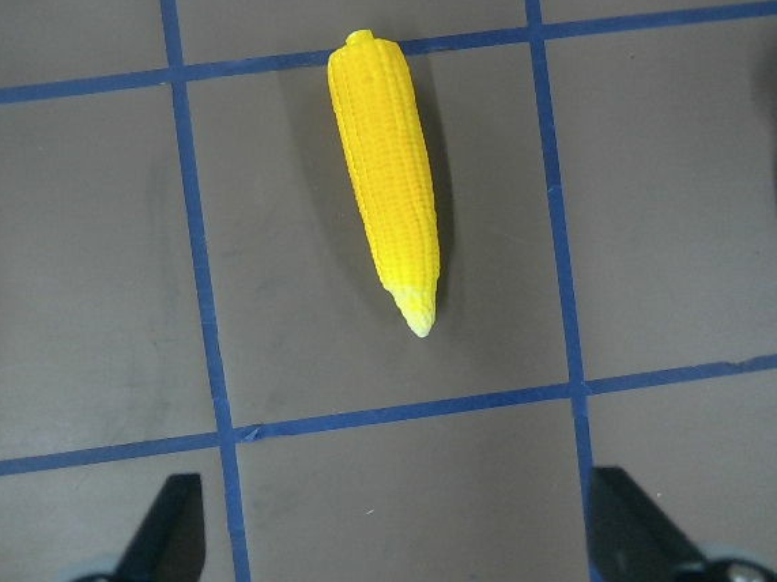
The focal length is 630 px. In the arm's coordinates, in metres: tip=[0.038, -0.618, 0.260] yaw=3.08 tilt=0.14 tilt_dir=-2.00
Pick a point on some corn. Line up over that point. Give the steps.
Corn: pixel (370, 78)
Going straight down, the gripper lands at: (347, 357)
Error right in the image ≈ 0.014 m
Error up in the image ≈ 0.165 m
Image right, in the arm's axes = (cos(yaw), sin(yaw)) = (cos(3.08), sin(3.08)) = (-0.998, 0.062)
Image up, in the arm's axes = (-sin(yaw), cos(yaw)) = (-0.062, -0.998)
Move = error right · image right + error up · image up = 0.014 · (-0.998, 0.062) + 0.165 · (-0.062, -0.998) = (-0.024, -0.164) m
Target = tip + move = (0.038, -0.618) + (-0.024, -0.164) = (0.014, -0.782) m
Distance to move = √((-0.024)² + (-0.164)²) = 0.166 m
Lined up before the move (within 0.02 m)? 0.166 ≥ 0.02, so no
